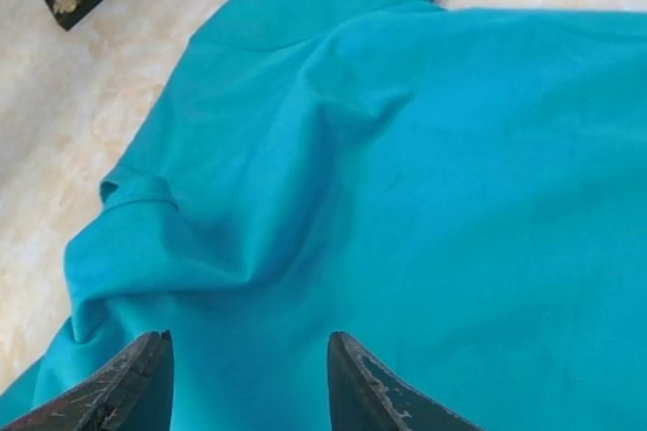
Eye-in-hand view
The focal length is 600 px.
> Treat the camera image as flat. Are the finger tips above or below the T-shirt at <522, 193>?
Below
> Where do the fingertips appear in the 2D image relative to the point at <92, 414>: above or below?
Above
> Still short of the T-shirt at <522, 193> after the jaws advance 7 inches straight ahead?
No
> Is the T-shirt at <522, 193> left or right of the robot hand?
right
